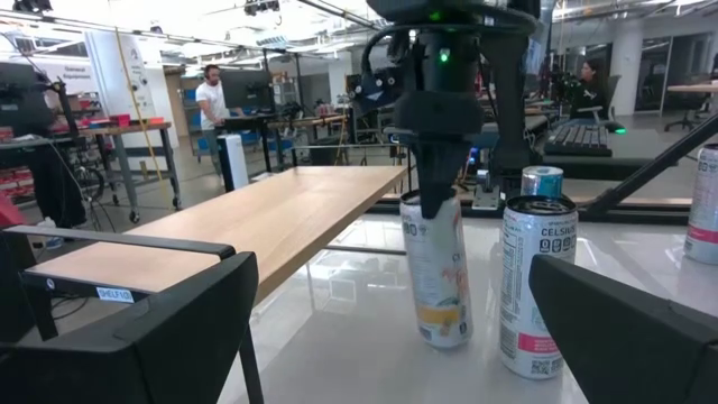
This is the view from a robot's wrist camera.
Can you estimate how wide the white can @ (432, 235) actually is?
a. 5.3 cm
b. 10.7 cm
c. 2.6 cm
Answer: a
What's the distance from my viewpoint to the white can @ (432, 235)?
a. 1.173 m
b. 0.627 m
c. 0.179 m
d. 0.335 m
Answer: d
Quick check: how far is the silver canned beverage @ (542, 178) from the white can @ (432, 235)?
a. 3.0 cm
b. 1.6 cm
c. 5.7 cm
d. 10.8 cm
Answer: d
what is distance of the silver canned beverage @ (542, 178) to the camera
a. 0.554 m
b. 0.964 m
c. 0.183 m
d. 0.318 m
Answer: d
